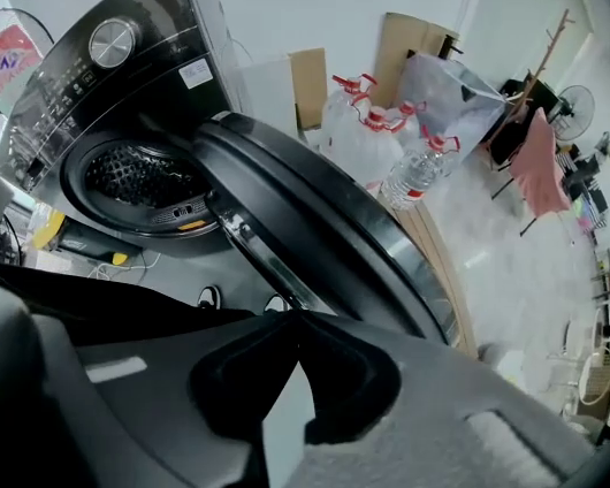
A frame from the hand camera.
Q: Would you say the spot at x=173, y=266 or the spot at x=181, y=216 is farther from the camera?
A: The spot at x=173, y=266 is the more distant one.
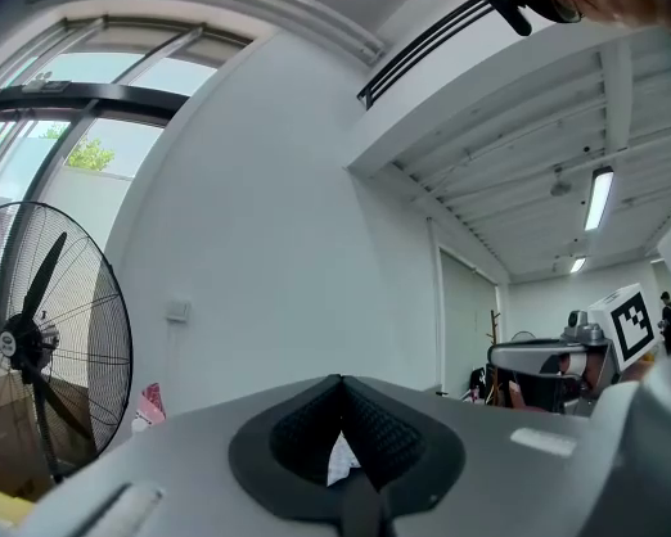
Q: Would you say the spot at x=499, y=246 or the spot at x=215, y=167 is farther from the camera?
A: The spot at x=499, y=246 is the more distant one.
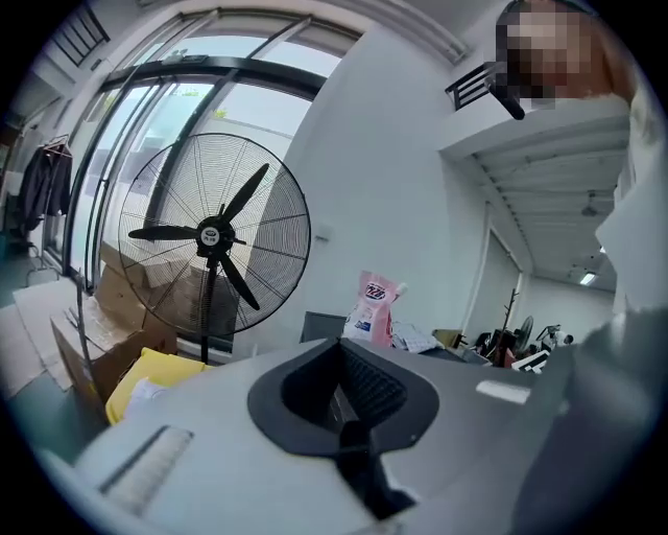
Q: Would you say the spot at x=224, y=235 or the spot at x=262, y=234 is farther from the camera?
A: The spot at x=262, y=234 is the more distant one.
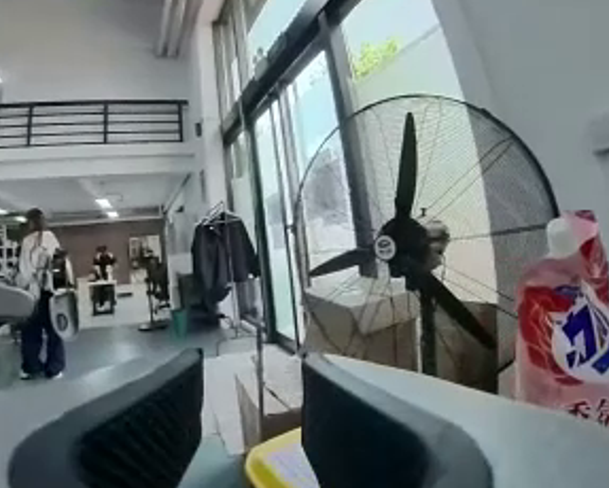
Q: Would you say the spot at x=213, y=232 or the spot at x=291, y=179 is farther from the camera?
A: The spot at x=213, y=232 is the more distant one.
